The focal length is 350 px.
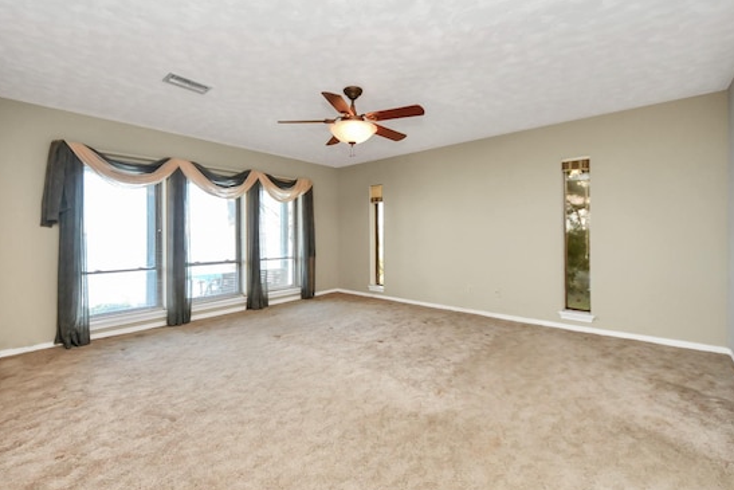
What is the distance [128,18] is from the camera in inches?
86.5

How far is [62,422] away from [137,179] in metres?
2.87

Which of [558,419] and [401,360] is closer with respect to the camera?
[558,419]

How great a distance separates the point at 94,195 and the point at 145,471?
11.6ft

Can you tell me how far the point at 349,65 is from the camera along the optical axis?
9.30ft

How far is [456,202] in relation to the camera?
5.54 metres

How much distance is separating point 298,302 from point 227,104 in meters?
3.58

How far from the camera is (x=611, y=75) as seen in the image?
126 inches

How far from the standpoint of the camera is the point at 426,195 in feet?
19.3

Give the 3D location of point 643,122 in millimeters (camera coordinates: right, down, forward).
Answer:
(3111, -1386, 3996)

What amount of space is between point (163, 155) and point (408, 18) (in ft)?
12.6

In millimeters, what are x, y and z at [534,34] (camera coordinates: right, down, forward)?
(1193, -1511, 2485)

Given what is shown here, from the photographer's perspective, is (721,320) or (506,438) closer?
(506,438)

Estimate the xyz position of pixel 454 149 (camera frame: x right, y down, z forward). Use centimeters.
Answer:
(137, -152, 554)

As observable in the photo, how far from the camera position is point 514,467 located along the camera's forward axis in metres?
1.92

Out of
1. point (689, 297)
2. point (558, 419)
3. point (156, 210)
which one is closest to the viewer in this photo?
point (558, 419)

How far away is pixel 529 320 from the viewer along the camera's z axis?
16.0ft

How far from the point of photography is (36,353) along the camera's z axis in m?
3.51

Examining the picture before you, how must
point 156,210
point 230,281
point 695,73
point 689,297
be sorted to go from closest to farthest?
point 695,73
point 689,297
point 156,210
point 230,281

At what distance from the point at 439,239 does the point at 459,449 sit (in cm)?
398

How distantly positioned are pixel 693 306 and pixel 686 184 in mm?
1295

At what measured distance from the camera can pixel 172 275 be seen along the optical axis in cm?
464

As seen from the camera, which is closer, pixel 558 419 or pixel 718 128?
pixel 558 419
